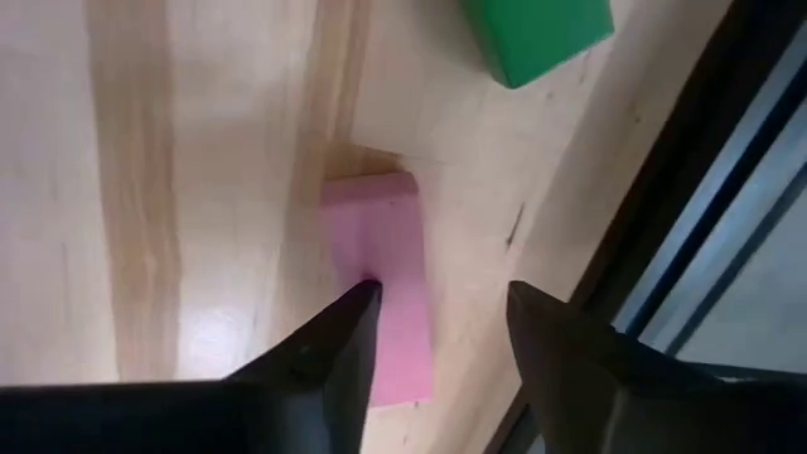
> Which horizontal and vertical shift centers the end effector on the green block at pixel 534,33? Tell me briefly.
1.2cm to the right and 6.3cm up in the gripper frame.
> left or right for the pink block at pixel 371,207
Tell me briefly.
It's left for the pink block at pixel 371,207.
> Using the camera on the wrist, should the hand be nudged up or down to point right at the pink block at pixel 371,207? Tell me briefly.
Go up.
